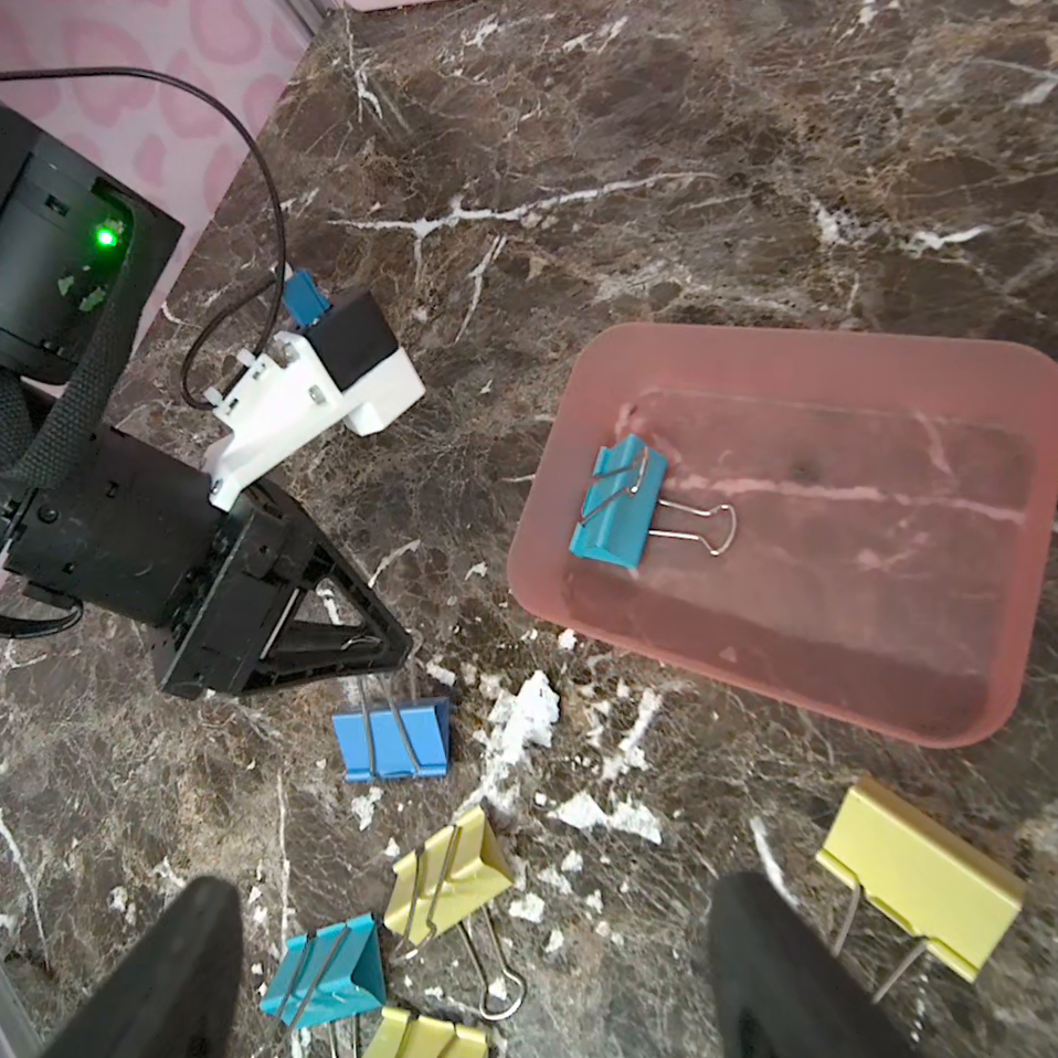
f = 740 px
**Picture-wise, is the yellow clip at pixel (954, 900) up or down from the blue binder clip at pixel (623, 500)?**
down

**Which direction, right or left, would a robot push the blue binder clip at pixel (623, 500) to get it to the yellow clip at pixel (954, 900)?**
right

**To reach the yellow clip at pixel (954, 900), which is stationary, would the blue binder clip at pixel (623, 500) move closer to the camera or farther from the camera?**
closer

